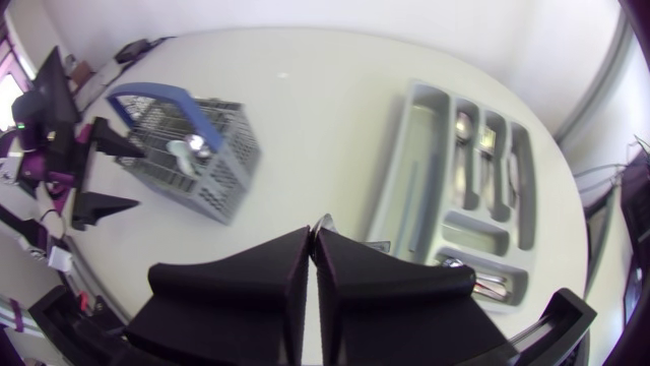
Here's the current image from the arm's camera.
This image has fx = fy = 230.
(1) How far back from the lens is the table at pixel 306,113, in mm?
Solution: around 441 mm
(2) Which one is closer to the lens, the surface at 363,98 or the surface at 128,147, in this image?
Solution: the surface at 128,147
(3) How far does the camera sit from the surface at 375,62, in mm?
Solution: around 515 mm
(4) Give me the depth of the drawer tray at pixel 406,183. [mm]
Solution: around 347 mm
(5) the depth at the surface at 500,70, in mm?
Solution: around 503 mm
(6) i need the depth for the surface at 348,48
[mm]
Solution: around 556 mm
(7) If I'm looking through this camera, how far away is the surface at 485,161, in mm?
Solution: around 344 mm
